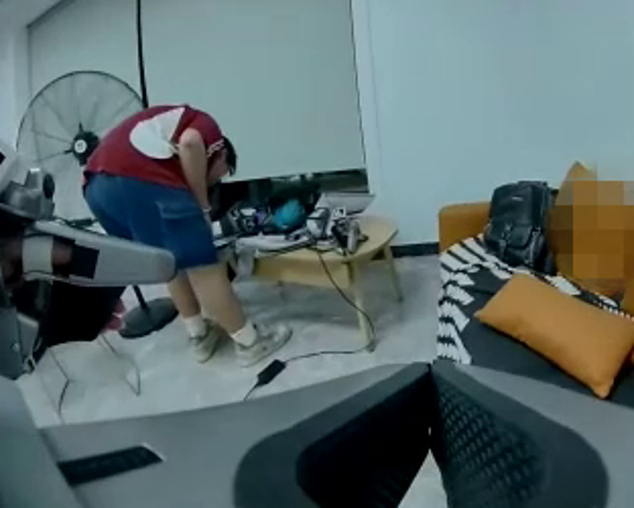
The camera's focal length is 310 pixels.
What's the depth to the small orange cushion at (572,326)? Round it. ~0.5 m
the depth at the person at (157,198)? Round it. ~1.3 m
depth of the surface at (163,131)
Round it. ~1.2 m
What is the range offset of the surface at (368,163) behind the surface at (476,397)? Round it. ~1.8 m
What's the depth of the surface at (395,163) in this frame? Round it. ~1.8 m
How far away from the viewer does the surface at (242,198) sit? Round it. ~2.4 m
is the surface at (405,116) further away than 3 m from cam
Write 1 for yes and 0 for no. 0
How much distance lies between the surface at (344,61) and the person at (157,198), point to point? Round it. ~1.3 m
